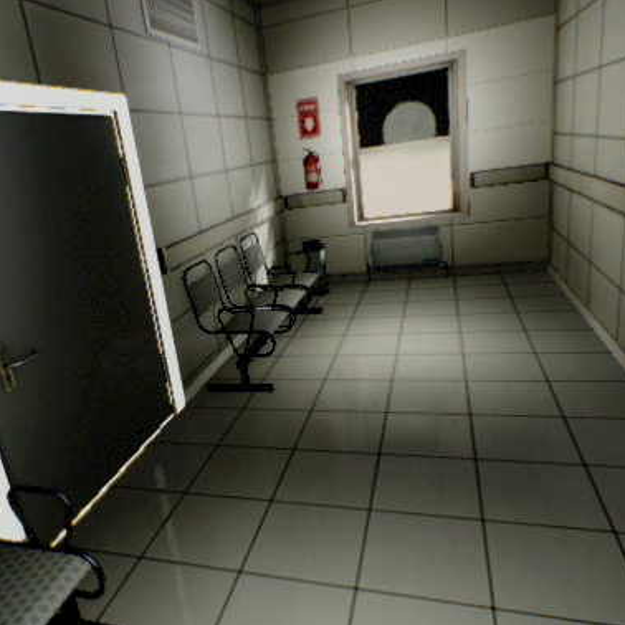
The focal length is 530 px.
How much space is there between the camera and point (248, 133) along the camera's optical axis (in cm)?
567

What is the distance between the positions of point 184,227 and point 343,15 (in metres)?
3.54

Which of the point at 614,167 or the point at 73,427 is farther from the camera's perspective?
the point at 614,167

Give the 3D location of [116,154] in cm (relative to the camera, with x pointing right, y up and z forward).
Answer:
(-122, 98, 316)

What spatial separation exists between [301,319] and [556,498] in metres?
3.37

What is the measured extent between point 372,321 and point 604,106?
2458 mm

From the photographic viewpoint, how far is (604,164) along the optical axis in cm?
427

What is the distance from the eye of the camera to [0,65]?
2.29 metres

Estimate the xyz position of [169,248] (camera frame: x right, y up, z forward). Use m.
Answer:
(-1.04, 0.46, 3.71)

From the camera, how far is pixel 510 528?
245 cm

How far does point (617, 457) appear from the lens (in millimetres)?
2912

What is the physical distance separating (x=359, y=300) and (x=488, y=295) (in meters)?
1.32

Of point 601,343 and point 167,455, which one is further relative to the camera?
point 601,343

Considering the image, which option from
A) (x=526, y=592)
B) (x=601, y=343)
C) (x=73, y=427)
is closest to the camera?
(x=526, y=592)

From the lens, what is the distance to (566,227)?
554cm

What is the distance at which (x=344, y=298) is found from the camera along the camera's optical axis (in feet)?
20.6

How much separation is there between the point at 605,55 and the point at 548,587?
3.70 meters

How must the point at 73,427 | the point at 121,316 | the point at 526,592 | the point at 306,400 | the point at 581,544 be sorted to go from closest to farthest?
1. the point at 526,592
2. the point at 581,544
3. the point at 73,427
4. the point at 121,316
5. the point at 306,400

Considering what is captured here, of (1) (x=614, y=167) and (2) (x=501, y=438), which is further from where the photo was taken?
(1) (x=614, y=167)

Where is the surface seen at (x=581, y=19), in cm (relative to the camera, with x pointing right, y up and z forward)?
(215, 240, 480)

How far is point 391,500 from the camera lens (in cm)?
268

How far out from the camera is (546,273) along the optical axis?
6352 millimetres

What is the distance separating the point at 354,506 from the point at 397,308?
3271 millimetres
